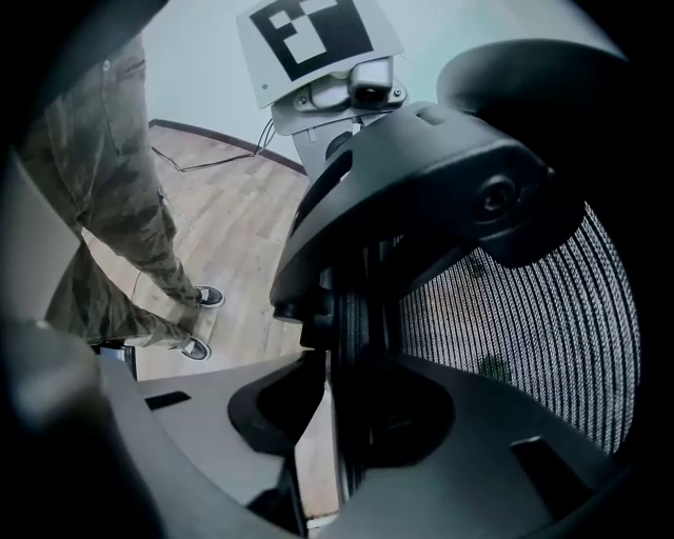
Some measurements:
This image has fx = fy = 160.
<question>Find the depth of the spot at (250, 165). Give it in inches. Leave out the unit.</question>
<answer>50.0</answer>
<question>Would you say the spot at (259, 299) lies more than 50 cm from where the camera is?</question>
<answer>Yes</answer>
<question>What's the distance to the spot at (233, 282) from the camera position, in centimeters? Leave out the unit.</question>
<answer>82.3</answer>
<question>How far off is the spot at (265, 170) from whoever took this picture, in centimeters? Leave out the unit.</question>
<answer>134.2</answer>
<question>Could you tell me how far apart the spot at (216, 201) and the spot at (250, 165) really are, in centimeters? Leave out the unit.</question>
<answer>59.1</answer>
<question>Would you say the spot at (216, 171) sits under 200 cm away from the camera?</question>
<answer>Yes</answer>
